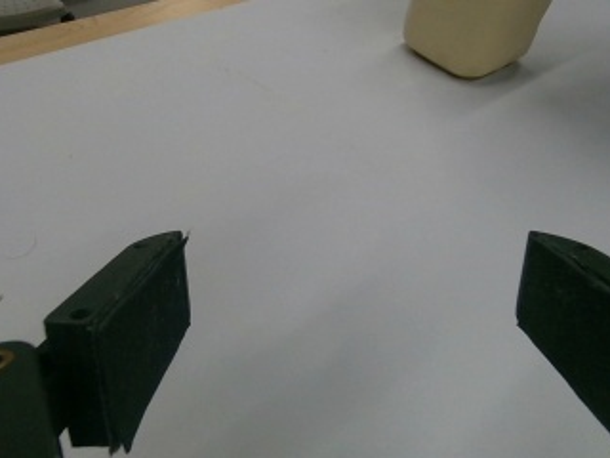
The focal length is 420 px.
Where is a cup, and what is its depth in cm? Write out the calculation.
Location: (473, 37)
Endpoints: (405, 39), (532, 39)
Size in the image = 532 - 405 = 127 px
Actual size ≈ 9.3 cm
Depth = focal length * actual size / size in the image = 420 * 9.3 / 127 = 30.8 cm
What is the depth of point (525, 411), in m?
0.158
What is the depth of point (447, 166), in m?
0.248
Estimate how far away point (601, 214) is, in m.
0.228
